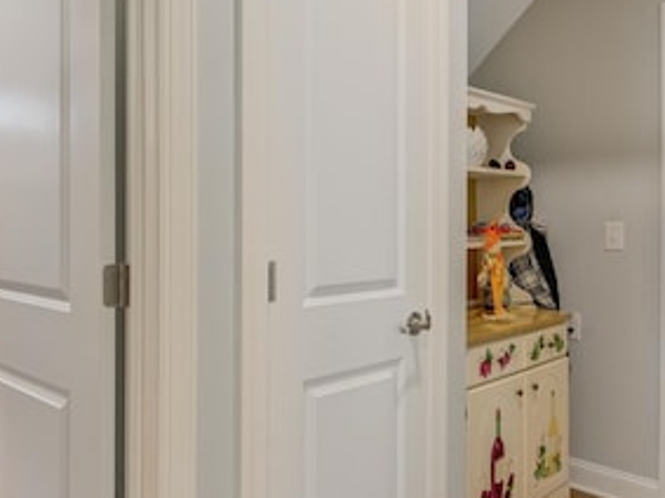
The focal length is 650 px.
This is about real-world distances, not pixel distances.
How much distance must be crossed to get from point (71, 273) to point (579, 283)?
2399mm

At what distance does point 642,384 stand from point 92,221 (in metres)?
2.50

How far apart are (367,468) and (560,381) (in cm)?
137

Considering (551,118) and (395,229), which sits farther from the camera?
(551,118)

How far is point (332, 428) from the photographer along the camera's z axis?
1.61 m

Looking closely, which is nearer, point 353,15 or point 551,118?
point 353,15

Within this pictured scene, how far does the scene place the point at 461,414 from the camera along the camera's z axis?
204 centimetres

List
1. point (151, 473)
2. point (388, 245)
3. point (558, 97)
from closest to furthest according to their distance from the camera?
point (151, 473) → point (388, 245) → point (558, 97)

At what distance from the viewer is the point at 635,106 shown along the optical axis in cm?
288

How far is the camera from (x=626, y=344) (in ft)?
9.66

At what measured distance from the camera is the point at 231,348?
136cm

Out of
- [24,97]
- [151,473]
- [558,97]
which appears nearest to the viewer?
[151,473]

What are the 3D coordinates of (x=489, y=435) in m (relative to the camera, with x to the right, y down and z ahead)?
(0.53, 0.65, 2.32)

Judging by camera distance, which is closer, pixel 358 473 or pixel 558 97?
pixel 358 473

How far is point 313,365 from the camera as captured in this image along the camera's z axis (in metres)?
1.55

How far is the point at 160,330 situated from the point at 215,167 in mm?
351

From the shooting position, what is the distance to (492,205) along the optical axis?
9.90 feet

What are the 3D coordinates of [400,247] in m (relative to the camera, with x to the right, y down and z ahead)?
(0.18, 0.00, 1.80)

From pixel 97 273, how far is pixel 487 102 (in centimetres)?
192

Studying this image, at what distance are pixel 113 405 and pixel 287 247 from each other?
51 cm

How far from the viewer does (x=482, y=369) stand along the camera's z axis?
228 centimetres

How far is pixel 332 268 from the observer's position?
62.9 inches

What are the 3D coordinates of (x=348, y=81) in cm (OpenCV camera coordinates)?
(3, -42, 163)
